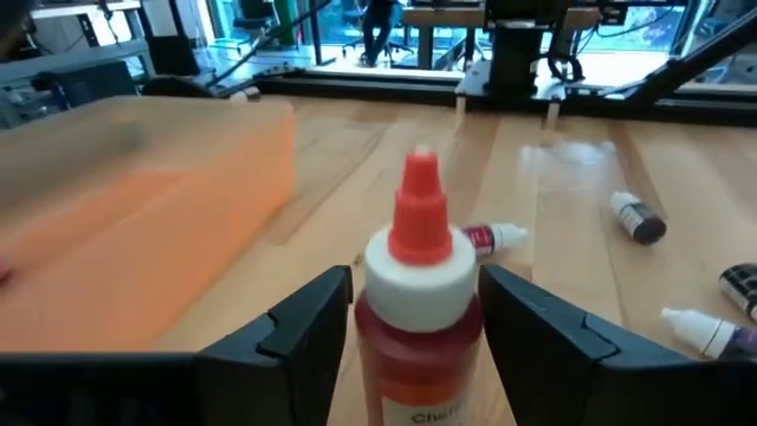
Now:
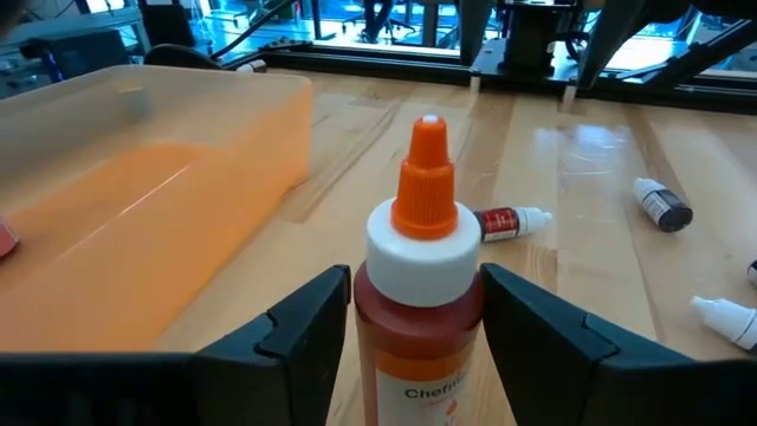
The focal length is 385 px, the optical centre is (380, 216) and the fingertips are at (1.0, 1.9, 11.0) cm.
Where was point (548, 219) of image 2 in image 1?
[523, 235]
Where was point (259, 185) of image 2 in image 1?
[242, 209]
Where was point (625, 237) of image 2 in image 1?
[601, 251]
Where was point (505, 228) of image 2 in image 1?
[480, 245]
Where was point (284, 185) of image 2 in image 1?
[269, 208]
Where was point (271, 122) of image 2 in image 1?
[254, 148]
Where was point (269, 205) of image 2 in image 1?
[254, 227]
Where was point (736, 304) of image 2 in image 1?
[704, 315]
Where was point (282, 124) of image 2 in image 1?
[265, 150]
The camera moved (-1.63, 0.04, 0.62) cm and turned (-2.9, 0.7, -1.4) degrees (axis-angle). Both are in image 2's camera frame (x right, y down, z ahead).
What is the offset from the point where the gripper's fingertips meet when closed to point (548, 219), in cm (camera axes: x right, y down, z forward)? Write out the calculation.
Same point in image 1: (523, 235)
Lens distortion: small
Corrected for the turn = (523, 235) rotated by (2.9, -0.7, 1.4) degrees = (517, 219)
Disparity in x = 517 - 548 = -31 px
Pixels from centre = 517 - 380 = 137 px
Depth = (focal length × move right - pixels from centre × move ahead) / disparity = (385 × (-1.63) - 137 × 0.62) / (-31) = (-627.55 - 84.94) / (-31) = -712.49 / (-31) = 23.0 cm
Right of the camera = (x - centre x) × depth / focal length = (548 - 380) × 23.0 / 385 = 10.0 cm
Down from the camera = (y - centre y) × depth / focal length = (219 - 216) × 23.0 / 385 = 0.2 cm
Offset = (right, down, depth) - fingertips = (10.0, 0.2, 23.0) - (1.0, 1.9, 11.0) = (9.0, -1.7, 12.0) cm
Between the fingers? no
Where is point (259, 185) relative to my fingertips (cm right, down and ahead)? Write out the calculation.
Same point in image 1: (242, 209)
Lens distortion: small
Corrected for the turn = (242, 209) rotated by (2.9, -0.7, 1.4) degrees = (237, 186)
Disparity in x = 237 - 259 = -22 px
Pixels from centre = 237 - 380 = -143 px
Depth = (focal length × move right - pixels from centre × move ahead) / disparity = (385 × (-1.63) - (-143) × 0.62) / (-22) = (-627.55 - (-88.66)) / (-22) = -538.89 / (-22) = 24.5 cm
Right of the camera = (x - centre x) × depth / focal length = (259 - 380) × 24.5 / 385 = -7.7 cm
Down from the camera = (y - centre y) × depth / focal length = (185 - 216) × 24.5 / 385 = -2.0 cm
Offset = (right, down, depth) - fingertips = (-7.7, -2.0, 24.5) - (1.0, 1.9, 11.0) = (-8.7, -3.9, 13.5) cm
Between the fingers? no
